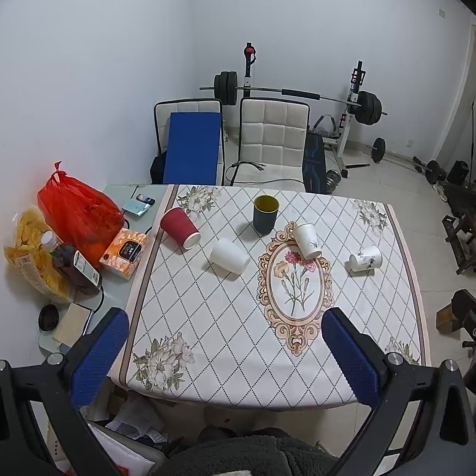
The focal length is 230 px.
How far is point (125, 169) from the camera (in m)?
1.070
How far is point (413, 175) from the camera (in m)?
2.192
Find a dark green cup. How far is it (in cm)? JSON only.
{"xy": [265, 205], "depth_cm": 70.1}
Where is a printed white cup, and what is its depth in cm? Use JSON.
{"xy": [369, 258], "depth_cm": 60.1}
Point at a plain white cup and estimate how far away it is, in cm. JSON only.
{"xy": [227, 255], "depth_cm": 62.4}
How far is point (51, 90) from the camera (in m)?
0.465
